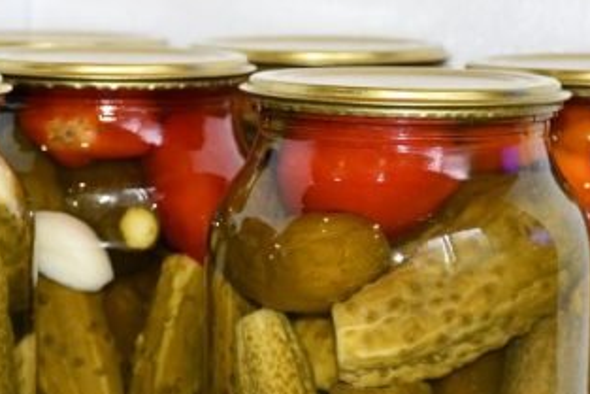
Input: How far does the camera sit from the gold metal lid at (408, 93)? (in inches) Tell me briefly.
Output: Roughly 34.7 inches from the viewpoint.
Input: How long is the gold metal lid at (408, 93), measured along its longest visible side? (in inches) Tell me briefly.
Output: Best guess, 3.4 inches.
